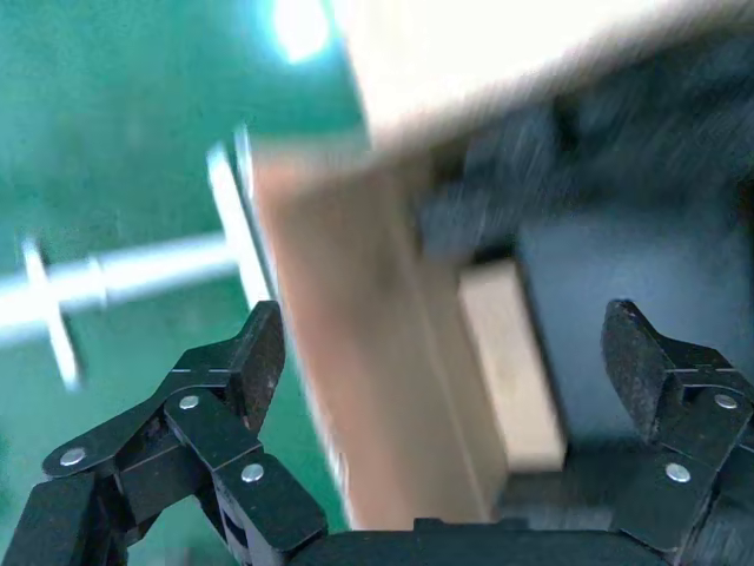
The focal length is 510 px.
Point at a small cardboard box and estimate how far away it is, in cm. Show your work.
Location: (507, 367)
Edges: (484, 265), (540, 471)
Span in the image = sqrt((540 - 484)**2 + (471 - 265)**2) = 213 px
Physical span ~ 18.8 cm
Depth = focal length * physical span / span in the image = 510 * 18.8 / 213 = 45.0 cm
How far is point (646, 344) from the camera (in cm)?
13.3
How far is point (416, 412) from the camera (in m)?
0.325
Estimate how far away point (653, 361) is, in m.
0.129
